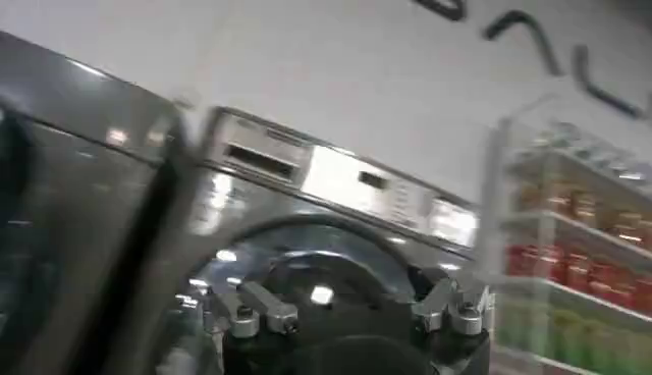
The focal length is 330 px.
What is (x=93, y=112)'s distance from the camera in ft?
2.177

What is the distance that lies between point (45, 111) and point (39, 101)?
0.025 m

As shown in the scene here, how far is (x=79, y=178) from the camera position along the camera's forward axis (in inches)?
24.80

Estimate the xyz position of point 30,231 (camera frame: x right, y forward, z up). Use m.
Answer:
(-0.534, 0.586, -0.070)

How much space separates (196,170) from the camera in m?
0.695

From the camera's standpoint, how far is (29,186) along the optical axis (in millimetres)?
608

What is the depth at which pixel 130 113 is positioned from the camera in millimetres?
680

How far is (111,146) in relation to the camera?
0.655 metres

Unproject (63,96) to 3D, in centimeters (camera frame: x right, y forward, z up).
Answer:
(-53.2, 65.9, 19.3)

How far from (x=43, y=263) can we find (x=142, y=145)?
0.882 ft

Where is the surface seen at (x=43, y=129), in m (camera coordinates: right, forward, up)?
(-0.553, 0.635, 0.121)

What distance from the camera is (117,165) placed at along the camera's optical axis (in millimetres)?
647

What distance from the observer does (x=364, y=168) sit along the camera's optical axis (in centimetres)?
73.4

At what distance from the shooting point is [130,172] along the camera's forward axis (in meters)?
0.649
